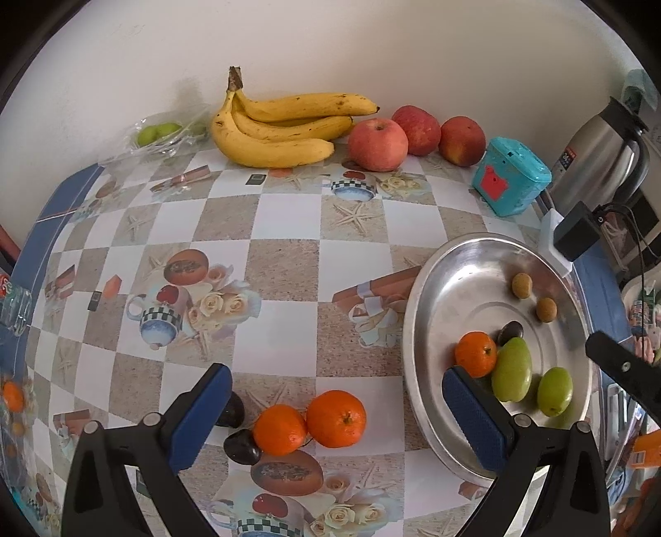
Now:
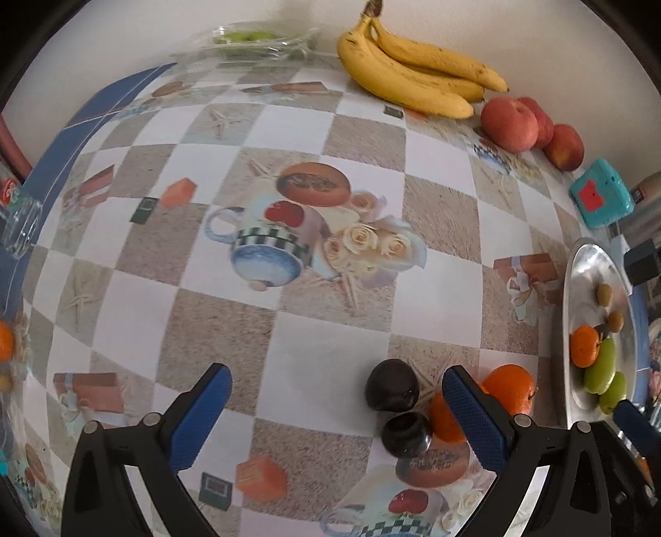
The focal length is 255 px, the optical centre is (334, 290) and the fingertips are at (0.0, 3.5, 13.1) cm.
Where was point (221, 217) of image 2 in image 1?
[134, 302]
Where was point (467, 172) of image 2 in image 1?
[315, 215]
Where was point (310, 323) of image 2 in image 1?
[182, 368]
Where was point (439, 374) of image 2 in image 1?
[274, 400]
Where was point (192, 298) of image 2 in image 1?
[122, 358]
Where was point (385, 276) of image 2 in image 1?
[227, 329]
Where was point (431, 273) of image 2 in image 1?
[264, 320]
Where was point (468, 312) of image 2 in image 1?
[301, 347]
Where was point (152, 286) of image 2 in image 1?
[102, 352]
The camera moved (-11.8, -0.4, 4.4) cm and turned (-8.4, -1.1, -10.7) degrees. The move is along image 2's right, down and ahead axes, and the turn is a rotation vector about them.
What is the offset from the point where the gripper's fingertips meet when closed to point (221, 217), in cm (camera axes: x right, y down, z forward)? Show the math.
Match in image 1: (134, 302)
Lens distortion: too large to triangulate
Estimated depth ≈ 15.5 cm
Right of the camera ≈ -7.7 cm
Down from the camera ≈ -5.0 cm
From the fingertips = (right, down, depth) - fingertips = (-7.7, -5.0, 15.5) - (0.0, 3.5, 13.1) = (-7.7, -8.5, 2.4) cm
Between the fingers? no
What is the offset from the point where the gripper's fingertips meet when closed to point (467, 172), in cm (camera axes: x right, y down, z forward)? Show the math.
Match in image 1: (315, 215)
Lens distortion: too large to triangulate
Estimated depth ≈ 19.0 cm
Right of the camera ≈ 12.0 cm
Down from the camera ≈ -10.7 cm
From the fingertips = (right, down, depth) - fingertips = (12.0, -10.7, 19.0) - (0.0, 3.5, 13.1) = (12.0, -14.2, 5.9) cm
Between the fingers? no
